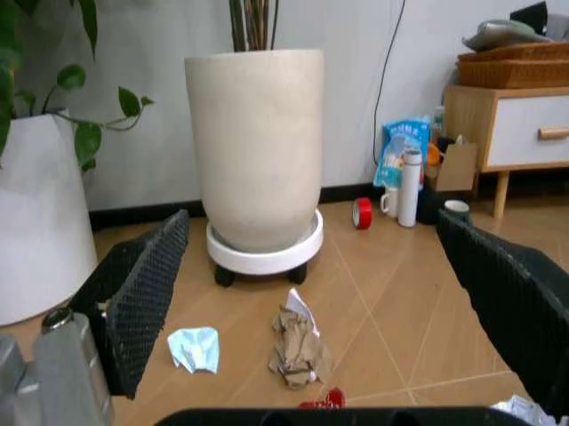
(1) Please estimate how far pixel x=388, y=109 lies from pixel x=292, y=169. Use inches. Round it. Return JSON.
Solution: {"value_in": 29}
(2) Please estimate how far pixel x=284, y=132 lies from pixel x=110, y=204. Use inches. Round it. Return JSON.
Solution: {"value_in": 38}
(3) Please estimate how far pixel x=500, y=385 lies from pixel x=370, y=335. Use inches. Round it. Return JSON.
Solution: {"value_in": 11}
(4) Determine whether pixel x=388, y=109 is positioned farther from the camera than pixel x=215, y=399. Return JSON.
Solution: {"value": true}
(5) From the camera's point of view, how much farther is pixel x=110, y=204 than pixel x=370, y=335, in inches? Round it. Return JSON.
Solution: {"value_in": 22}
